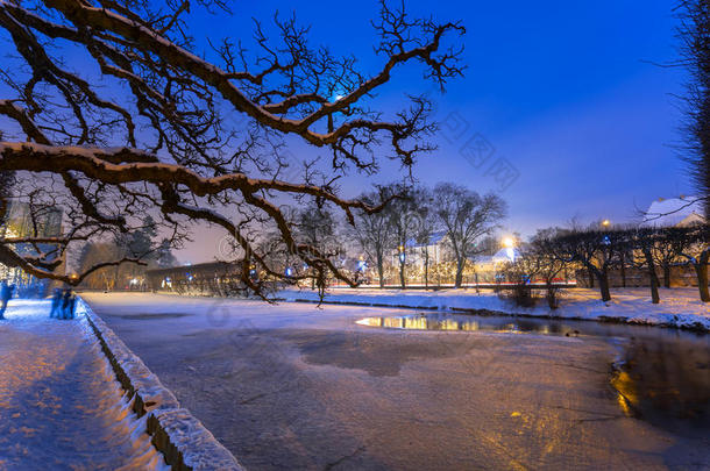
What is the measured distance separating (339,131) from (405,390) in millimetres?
4856

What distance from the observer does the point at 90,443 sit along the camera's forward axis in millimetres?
3768

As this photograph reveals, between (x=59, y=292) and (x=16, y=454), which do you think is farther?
(x=59, y=292)

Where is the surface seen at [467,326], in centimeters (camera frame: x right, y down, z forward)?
(567, 458, 1634)

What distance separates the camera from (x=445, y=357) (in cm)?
891

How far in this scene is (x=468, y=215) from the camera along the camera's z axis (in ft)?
115

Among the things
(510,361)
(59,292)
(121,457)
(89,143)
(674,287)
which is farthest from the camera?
(674,287)

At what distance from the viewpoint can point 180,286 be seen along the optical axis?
55.2 meters

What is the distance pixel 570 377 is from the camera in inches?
285

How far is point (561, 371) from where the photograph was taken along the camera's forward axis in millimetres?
7727

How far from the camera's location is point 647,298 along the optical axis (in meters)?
21.3

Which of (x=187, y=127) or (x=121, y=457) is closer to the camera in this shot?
(x=121, y=457)

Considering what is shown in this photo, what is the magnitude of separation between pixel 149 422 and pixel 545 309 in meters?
23.2

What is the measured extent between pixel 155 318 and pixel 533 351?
19281mm

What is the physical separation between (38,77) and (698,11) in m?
11.3

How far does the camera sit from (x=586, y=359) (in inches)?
353

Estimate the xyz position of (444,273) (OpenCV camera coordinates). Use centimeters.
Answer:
(1291, 557, 4697)

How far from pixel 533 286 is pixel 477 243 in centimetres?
1740

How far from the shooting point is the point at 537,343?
11156mm

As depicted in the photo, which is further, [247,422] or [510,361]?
[510,361]

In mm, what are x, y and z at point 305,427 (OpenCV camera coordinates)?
(-691, 2682, 4523)

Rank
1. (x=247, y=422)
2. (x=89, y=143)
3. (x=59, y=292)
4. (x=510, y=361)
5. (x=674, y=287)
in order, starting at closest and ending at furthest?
(x=247, y=422) < (x=89, y=143) < (x=510, y=361) < (x=59, y=292) < (x=674, y=287)

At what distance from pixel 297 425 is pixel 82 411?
316 centimetres
